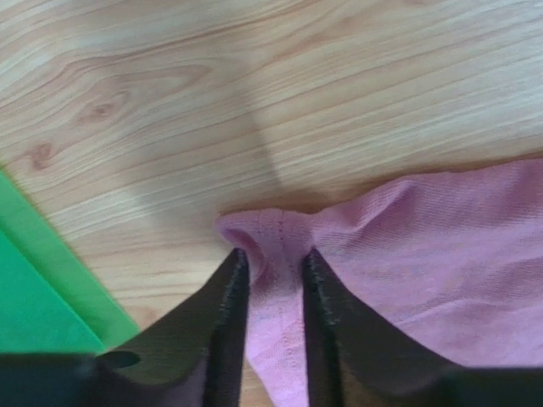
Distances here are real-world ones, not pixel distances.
### Determine the distance from the point at (145, 304) to the point at (457, 41). Answer in a sentence.
The point at (145, 304) and the point at (457, 41) sit about 11.7cm from each other.

### Depth estimate for the point at (145, 304), please. Answer in a sentence.
The distance from the camera to the point at (145, 304) is 16.6cm.

### What distance is the point at (367, 32) from the camera at? Tell me briefly.
Measured from the camera, the point at (367, 32) is 10.6cm away.

### Give the 3D distance separating the point at (315, 114) and the point at (242, 143). Answer in a sentence.
The distance from the point at (315, 114) to the point at (242, 143) is 1.9cm.

### How far does the point at (242, 143) lie from the point of view of this shot? Answer in a sentence.
The point at (242, 143) has a depth from the camera of 12.5cm.

